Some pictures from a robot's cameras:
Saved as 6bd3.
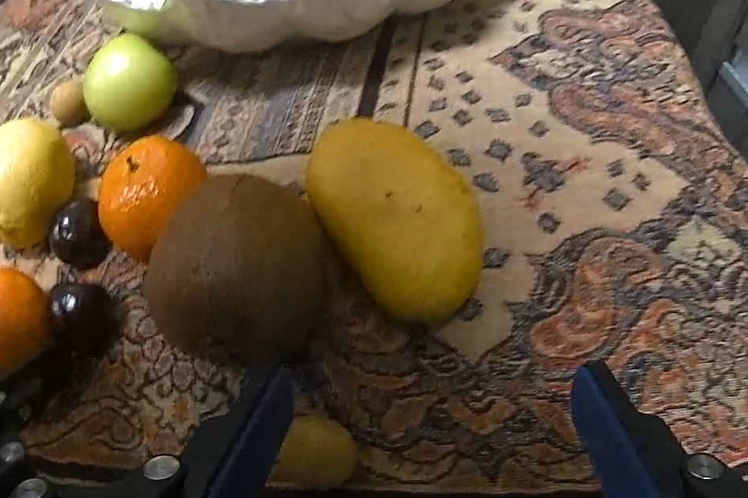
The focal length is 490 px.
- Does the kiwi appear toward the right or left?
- left
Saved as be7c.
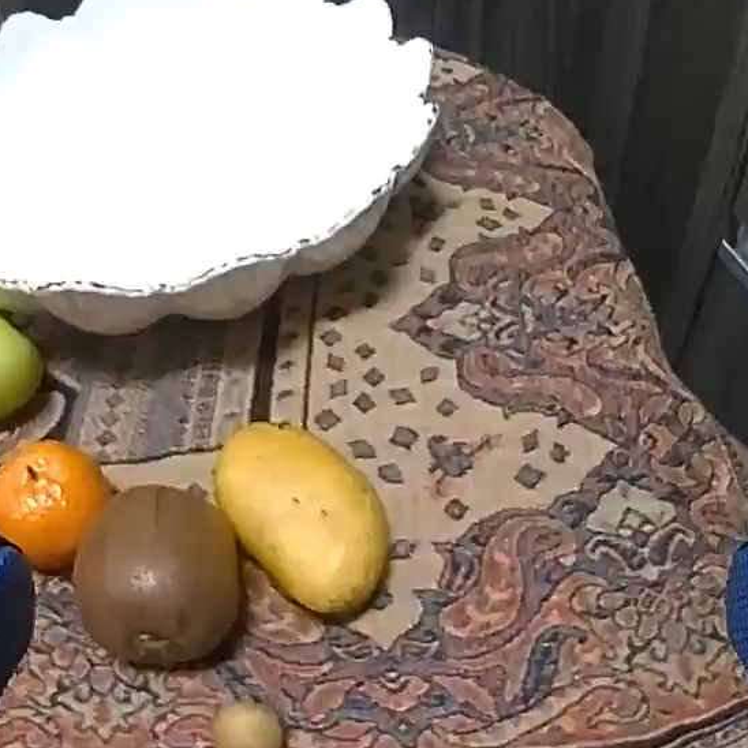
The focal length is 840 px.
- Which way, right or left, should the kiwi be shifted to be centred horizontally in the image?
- right
